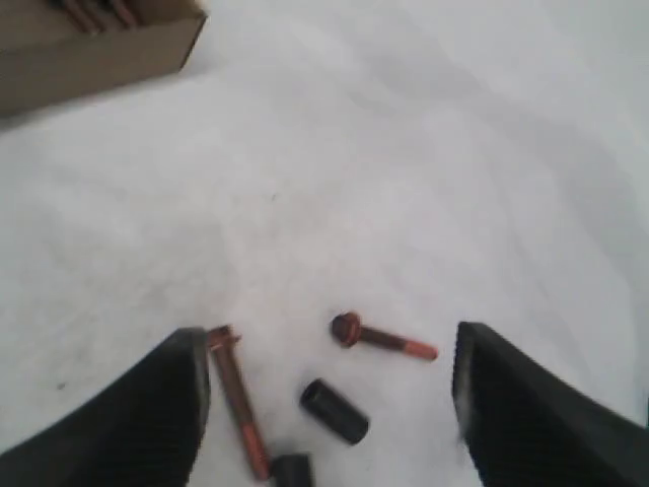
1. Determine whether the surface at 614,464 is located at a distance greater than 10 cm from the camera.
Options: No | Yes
No
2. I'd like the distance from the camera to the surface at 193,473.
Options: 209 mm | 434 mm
209 mm
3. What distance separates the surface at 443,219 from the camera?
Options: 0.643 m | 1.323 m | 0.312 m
0.312 m
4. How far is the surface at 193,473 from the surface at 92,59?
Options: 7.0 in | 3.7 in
7.0 in
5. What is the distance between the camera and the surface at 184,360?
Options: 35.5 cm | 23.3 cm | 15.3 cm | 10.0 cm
10.0 cm
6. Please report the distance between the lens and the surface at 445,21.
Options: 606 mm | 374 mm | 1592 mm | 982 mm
374 mm
